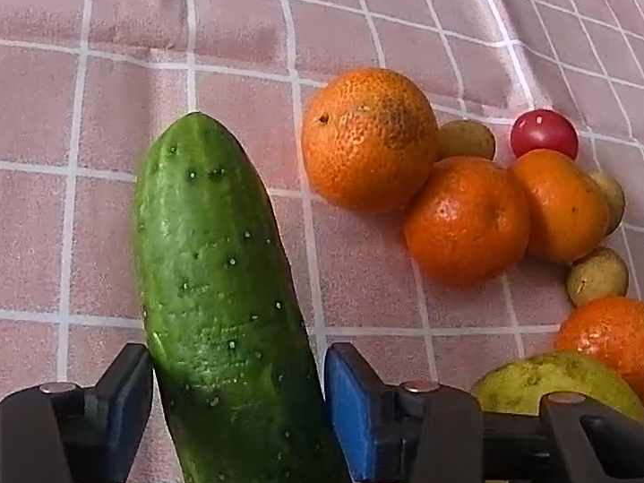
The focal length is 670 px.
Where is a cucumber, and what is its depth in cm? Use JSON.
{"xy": [264, 466], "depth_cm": 12.2}
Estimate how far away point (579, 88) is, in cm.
30.8
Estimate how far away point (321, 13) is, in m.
0.268
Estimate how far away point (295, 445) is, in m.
0.124
